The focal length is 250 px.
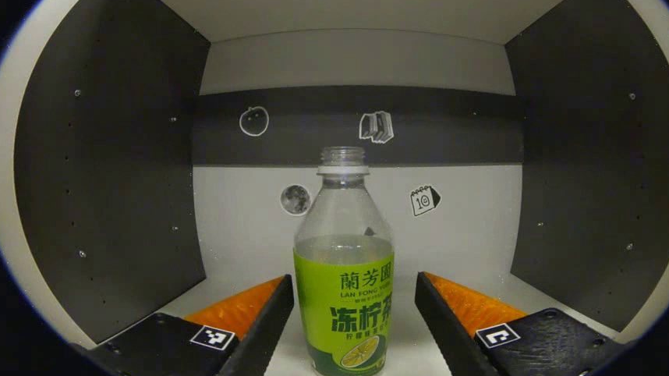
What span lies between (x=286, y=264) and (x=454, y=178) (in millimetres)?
253

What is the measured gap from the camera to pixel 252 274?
0.313 m

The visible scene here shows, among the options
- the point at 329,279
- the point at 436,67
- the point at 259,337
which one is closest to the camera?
the point at 259,337

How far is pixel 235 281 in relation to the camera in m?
0.317

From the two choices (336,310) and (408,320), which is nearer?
(336,310)

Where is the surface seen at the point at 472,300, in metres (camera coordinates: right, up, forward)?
(0.069, -0.069, 0.103)

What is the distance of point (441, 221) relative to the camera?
0.995 feet

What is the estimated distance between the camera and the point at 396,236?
1.002 ft

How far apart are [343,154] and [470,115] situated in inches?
9.77

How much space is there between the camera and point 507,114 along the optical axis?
28.5 cm

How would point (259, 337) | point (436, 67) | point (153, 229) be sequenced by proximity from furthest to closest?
point (436, 67), point (153, 229), point (259, 337)

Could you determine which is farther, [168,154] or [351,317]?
[168,154]

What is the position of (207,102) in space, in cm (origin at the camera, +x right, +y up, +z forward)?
(-17.6, 12.7, 29.1)

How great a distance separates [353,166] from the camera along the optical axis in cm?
13.9

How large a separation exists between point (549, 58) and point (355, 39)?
267 mm

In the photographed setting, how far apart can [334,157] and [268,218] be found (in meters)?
0.194

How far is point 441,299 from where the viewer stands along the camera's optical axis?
11.0cm

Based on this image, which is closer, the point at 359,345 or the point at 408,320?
the point at 359,345

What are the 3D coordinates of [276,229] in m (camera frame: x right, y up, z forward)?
(-0.074, -0.060, 0.306)

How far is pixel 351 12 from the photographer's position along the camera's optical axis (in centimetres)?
24.5

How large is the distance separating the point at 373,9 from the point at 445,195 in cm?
29.1

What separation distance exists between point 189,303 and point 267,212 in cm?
18.5

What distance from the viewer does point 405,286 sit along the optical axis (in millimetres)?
311
